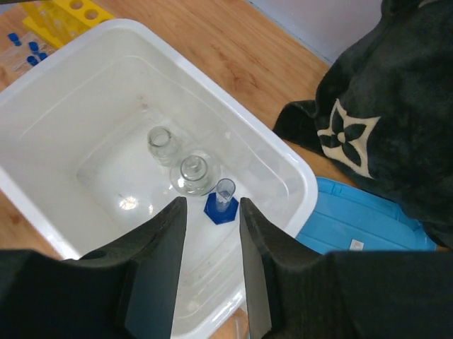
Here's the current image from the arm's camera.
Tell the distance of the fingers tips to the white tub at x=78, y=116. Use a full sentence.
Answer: The gap from the gripper tips to the white tub at x=78, y=116 is around 0.318 metres.
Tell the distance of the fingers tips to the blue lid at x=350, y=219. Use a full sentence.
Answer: The gap from the gripper tips to the blue lid at x=350, y=219 is around 0.375 metres.
